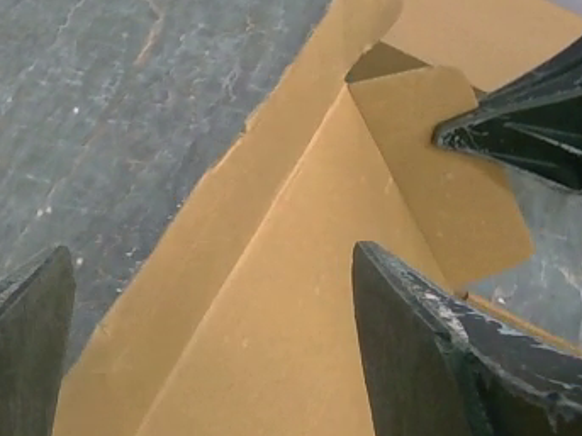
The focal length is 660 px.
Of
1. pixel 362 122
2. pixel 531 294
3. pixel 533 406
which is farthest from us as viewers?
pixel 531 294

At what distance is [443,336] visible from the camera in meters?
0.095

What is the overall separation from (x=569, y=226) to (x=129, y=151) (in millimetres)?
399

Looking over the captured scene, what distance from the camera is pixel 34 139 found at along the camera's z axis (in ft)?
1.765

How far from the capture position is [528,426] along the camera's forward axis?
70 mm

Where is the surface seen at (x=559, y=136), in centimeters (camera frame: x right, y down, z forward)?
(13.4, -4.2, 34.9)

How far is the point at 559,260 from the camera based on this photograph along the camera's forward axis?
0.604m

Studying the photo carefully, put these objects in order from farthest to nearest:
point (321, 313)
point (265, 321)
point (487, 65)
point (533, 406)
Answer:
point (487, 65) → point (321, 313) → point (265, 321) → point (533, 406)

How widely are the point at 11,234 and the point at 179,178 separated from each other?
0.470 ft

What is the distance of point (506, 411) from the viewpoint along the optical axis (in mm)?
75

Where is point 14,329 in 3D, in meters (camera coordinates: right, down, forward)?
(-0.043, 0.018, 0.101)

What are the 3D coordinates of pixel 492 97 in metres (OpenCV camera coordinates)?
(0.104, -0.063, 0.353)

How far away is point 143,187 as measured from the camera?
539 millimetres

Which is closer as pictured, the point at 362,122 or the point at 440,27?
the point at 362,122

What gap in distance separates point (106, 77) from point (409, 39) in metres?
0.285

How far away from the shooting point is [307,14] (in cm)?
70.7

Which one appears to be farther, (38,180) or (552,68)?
(38,180)

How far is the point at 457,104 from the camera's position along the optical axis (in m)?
0.356

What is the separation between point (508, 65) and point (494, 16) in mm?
71

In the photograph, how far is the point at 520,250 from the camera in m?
0.425

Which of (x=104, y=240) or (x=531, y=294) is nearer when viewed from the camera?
(x=104, y=240)

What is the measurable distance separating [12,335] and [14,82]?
1.725ft

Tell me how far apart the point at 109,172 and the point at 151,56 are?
144 mm
